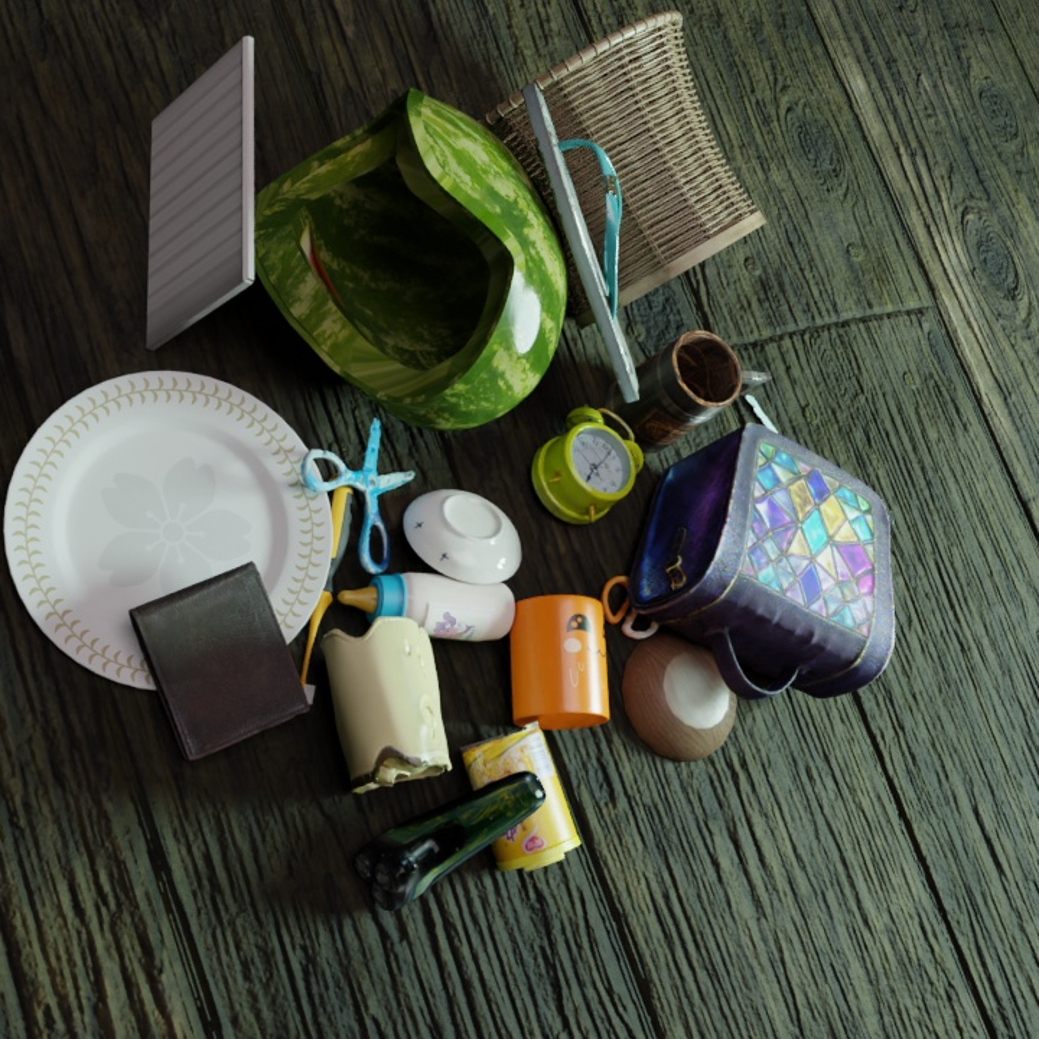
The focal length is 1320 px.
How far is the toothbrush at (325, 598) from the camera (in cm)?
103.8
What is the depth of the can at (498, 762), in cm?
103.8
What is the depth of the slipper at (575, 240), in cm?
105.7
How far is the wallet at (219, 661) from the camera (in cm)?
96.8
